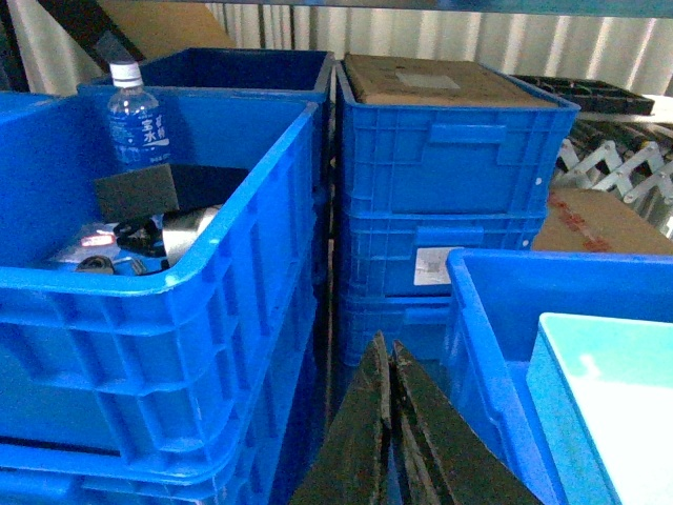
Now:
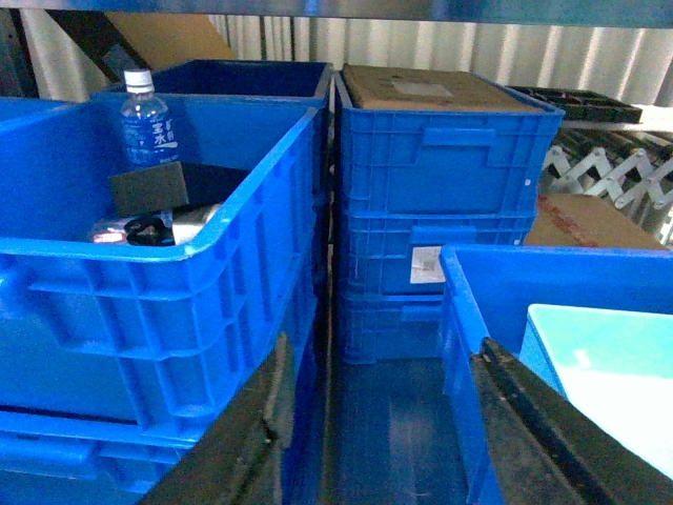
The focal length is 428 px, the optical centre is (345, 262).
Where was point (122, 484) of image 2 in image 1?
out of view
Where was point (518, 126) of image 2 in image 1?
[531, 123]
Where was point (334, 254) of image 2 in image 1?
[335, 249]
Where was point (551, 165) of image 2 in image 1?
[559, 159]
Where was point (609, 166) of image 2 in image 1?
[619, 160]
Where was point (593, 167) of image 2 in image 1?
[602, 161]
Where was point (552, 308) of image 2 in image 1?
[563, 317]
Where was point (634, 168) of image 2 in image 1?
[645, 162]
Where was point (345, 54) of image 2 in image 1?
[346, 41]
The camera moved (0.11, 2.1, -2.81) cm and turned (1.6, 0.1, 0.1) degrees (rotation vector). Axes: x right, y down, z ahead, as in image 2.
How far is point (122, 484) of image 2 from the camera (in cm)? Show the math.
Same point in image 1: out of view, so can't triangulate
Depth by eye: about 34.4 cm
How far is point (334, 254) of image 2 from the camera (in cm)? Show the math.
Same point in image 1: (335, 249)
Lens distortion: small
Corrected for the turn = (335, 249) rotated by (-1.6, -0.1, -0.1) degrees = (334, 261)
Shift in y = 261 - 254 = 7 px, too small to triangulate
Depth by eye: about 77.6 cm
